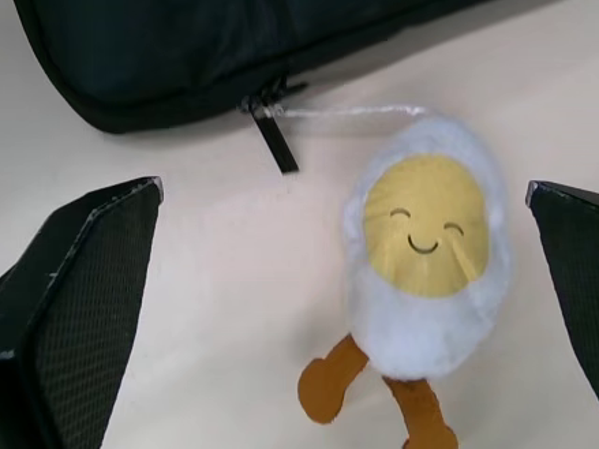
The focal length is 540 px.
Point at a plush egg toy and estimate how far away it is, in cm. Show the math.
Pixel: (426, 210)
Endpoints: (348, 271), (495, 317)
Size in pixels = √((495 − 348)² + (317 − 271)²) = 154 px
Physical size ≈ 4.8 cm
Distance from the camera = focal length × physical size ÷ size in pixels = 540 × 4.8 ÷ 154 = 16.8 cm
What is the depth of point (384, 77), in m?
0.230
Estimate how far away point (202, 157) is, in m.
0.216
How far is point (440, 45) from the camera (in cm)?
23.4
